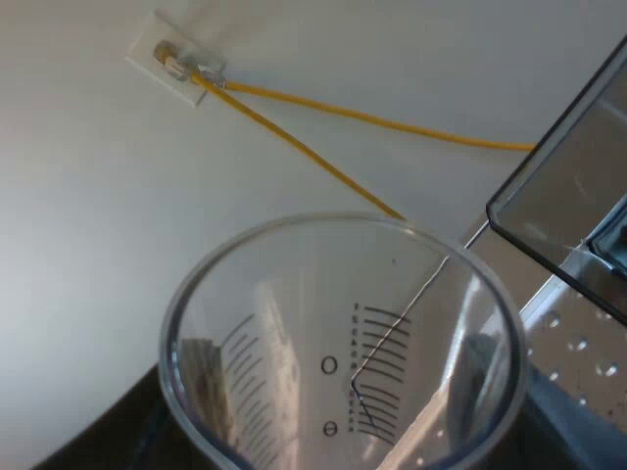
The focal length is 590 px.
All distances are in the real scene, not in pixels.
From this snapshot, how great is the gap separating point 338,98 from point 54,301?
1.715ft

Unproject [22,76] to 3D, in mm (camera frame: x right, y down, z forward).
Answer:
(-399, -231, 798)

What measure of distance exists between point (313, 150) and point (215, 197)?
0.167 metres

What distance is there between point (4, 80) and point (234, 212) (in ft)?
1.166

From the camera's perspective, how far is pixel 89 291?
2.978ft

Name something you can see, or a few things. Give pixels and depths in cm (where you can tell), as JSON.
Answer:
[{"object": "measuring glass", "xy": [343, 333]}, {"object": "bean hopper", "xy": [573, 186], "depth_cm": 23.1}]

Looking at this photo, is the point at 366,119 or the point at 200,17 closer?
the point at 200,17

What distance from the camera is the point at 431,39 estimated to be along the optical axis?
0.888 meters

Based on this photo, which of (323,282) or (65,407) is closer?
(323,282)

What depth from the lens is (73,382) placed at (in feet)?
3.147

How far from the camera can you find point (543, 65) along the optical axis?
0.938 metres

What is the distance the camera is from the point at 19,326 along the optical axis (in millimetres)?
898

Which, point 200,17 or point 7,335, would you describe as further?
point 7,335

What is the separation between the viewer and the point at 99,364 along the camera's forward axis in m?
0.961

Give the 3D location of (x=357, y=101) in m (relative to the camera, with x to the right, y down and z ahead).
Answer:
(0.054, -0.225, 0.898)

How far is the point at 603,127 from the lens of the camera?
0.228 m

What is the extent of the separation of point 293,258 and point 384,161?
2.804 feet

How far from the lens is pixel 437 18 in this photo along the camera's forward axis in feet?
2.879
